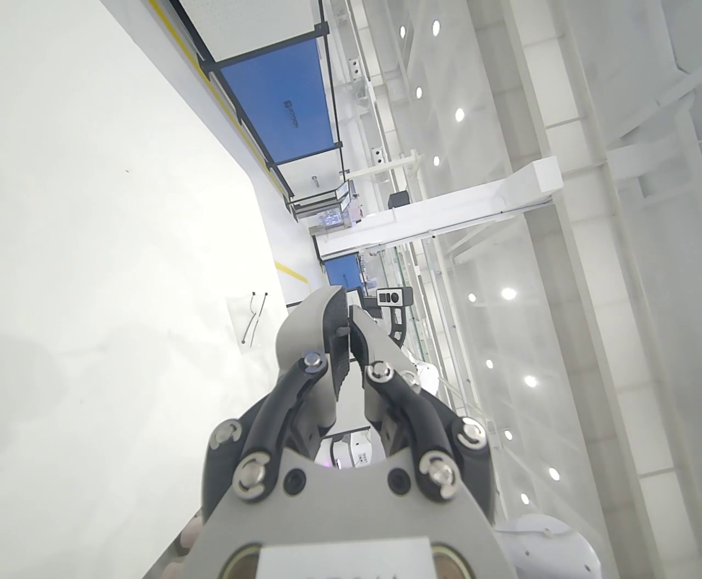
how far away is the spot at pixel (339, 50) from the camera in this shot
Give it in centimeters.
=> ~400.7cm.
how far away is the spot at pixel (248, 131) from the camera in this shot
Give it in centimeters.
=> ~218.6cm.
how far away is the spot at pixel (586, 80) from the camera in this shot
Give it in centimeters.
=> ~199.1cm.
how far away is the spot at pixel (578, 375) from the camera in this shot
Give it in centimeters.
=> ~264.4cm.
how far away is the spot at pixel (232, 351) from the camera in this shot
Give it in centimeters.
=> ~38.9cm.
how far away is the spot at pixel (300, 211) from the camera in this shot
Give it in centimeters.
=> ~357.5cm.
